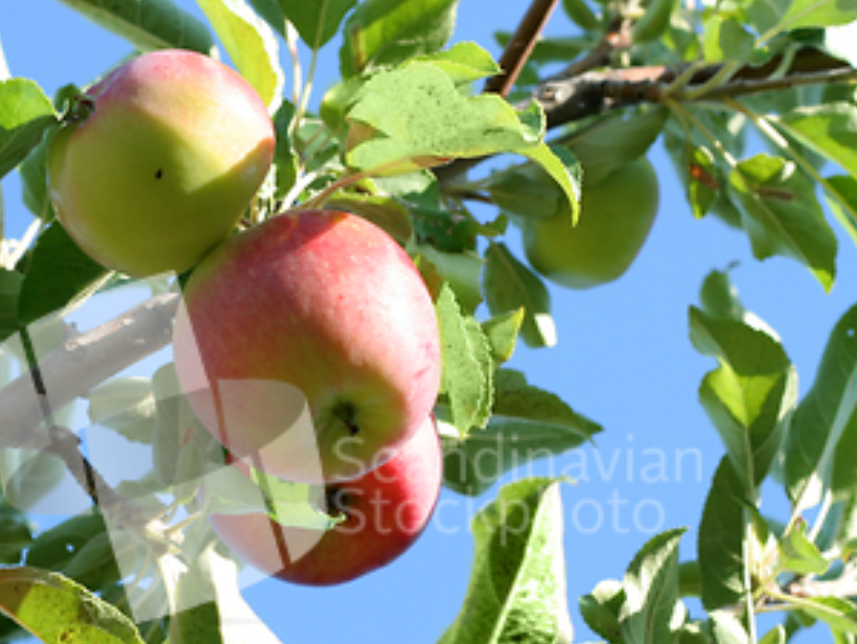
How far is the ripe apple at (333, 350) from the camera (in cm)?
95.4
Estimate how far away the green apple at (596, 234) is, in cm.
127.4
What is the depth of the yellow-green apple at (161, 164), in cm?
95.9
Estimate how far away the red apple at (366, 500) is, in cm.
102.3
